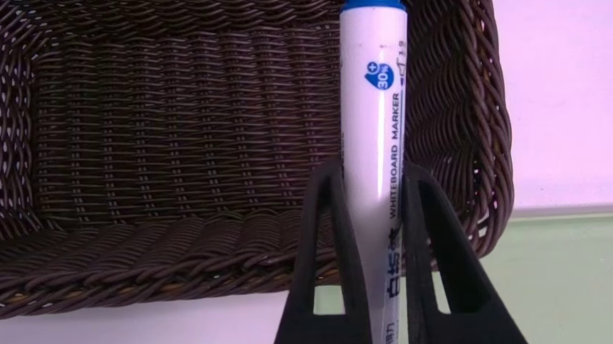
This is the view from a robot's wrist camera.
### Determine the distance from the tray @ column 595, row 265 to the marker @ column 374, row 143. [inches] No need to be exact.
9

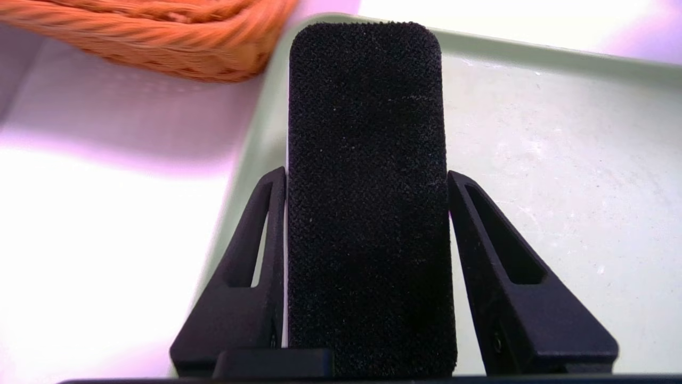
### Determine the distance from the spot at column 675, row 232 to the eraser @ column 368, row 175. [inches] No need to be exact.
7

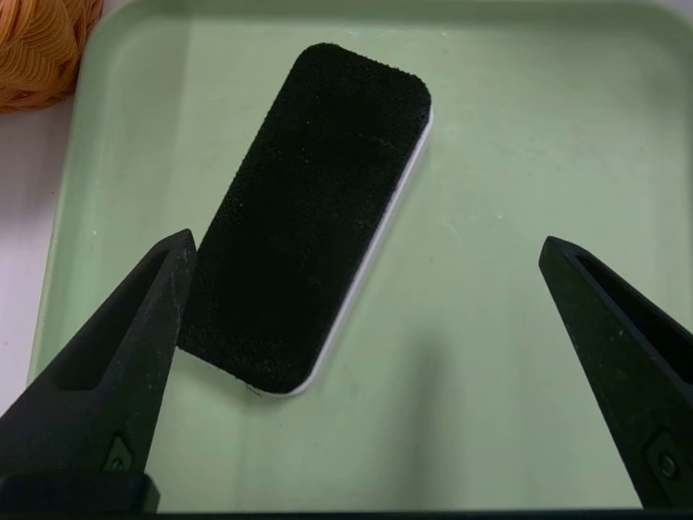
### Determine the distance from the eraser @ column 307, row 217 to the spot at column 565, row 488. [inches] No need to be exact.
6

